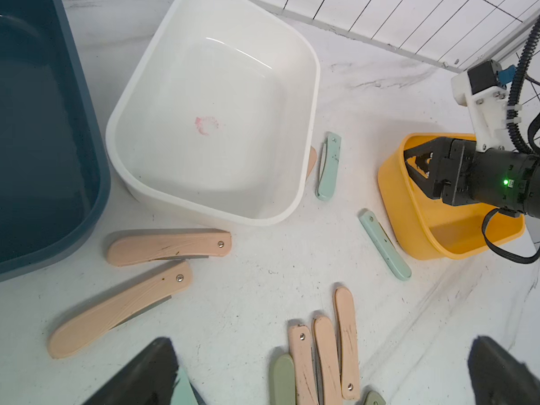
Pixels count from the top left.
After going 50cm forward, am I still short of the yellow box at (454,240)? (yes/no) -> No.
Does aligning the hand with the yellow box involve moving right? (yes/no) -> Yes.
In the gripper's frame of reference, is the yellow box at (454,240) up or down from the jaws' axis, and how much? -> Down by 20.1cm.
